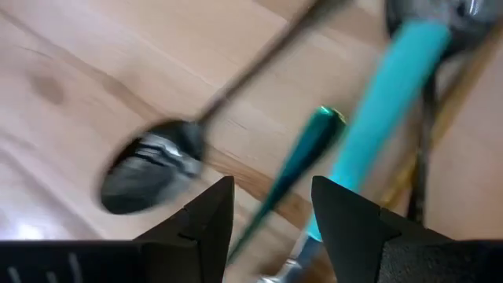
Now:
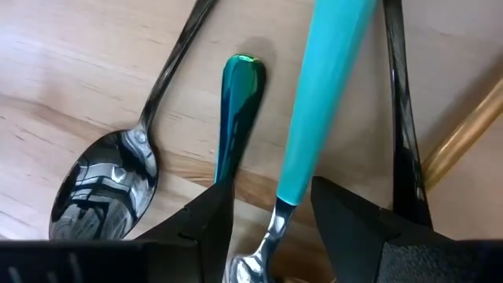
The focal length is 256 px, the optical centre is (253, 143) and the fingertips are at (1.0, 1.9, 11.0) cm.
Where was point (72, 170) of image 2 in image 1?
[126, 143]
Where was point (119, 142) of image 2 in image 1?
[174, 130]
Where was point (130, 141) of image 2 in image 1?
[184, 132]
